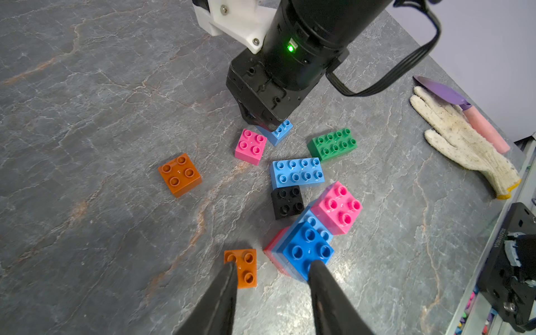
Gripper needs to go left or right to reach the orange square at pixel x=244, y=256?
Hmm, left.
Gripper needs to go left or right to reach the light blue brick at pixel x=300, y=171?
Hmm, right.
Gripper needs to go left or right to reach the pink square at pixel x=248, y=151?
Hmm, left.
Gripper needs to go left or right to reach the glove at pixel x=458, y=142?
Hmm, right.
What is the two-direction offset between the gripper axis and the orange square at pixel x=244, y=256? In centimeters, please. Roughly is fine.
Shift 2 cm to the left and 7 cm down.
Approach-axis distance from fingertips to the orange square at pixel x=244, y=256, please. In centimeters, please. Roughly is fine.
Approx. 6 cm.
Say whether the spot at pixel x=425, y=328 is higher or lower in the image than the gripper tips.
The spot at pixel x=425, y=328 is lower in the image.
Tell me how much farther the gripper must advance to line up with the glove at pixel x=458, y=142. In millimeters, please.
About 268 mm along the axis.
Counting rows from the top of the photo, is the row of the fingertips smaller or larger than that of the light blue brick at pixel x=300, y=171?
The row number is larger for the fingertips.
